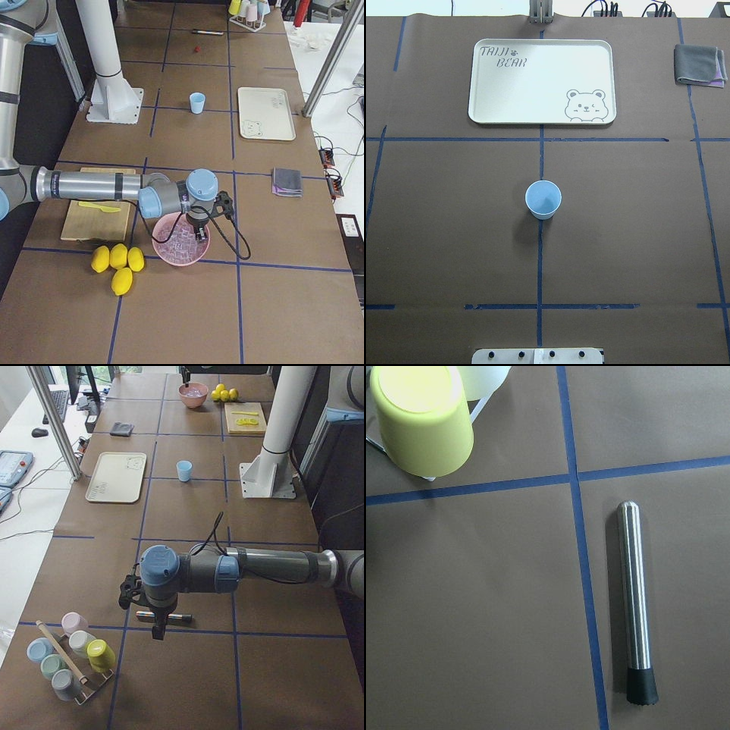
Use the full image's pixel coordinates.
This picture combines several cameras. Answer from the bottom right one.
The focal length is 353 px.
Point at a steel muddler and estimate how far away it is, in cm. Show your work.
Pixel: (634, 608)
Edges: (623, 502), (643, 705)
Apparent size = sqrt((643 - 623)**2 + (705 - 502)**2) = 204 px
Actual size ~ 20.6 cm
Depth = focal length * actual size / apparent size = 353 * 20.6 / 204 = 35.6 cm
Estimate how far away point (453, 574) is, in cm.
37.5
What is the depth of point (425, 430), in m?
0.231
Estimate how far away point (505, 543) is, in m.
0.377
